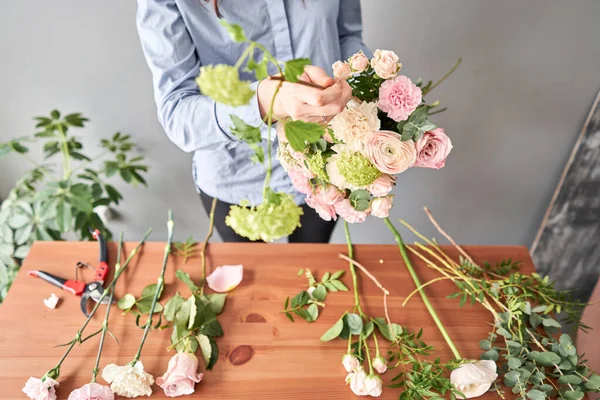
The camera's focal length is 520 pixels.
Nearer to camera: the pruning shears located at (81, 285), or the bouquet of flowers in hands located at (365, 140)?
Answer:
the bouquet of flowers in hands
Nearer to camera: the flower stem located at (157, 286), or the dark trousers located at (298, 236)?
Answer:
the flower stem
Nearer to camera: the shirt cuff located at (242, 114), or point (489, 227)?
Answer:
the shirt cuff located at (242, 114)
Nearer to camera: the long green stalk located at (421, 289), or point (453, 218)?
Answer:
the long green stalk located at (421, 289)
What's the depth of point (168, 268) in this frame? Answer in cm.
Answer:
110.5 cm
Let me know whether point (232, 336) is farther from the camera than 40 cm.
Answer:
yes
